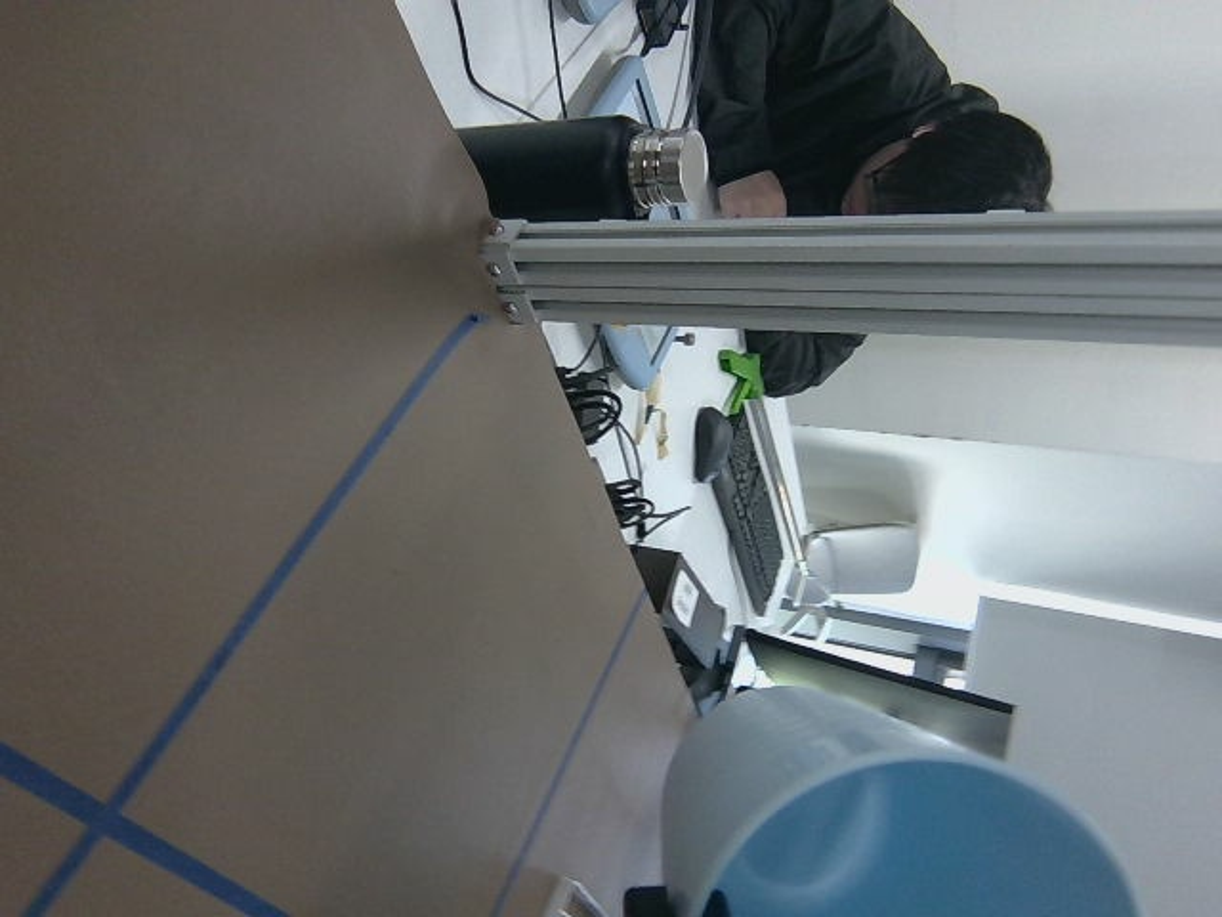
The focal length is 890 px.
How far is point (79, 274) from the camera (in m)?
0.353
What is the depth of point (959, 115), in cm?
116.9
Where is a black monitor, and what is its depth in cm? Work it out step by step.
Location: (974, 721)
Opposite edges: (747, 645), (1008, 732)
Size in pixels = √((1008 - 747)² + (732 - 645)²) = 275 px
True size ≈ 31.9 cm
Depth = focal length × true size / size in pixels = 890 × 31.9 / 275 = 103.2 cm
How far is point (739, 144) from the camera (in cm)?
113.4
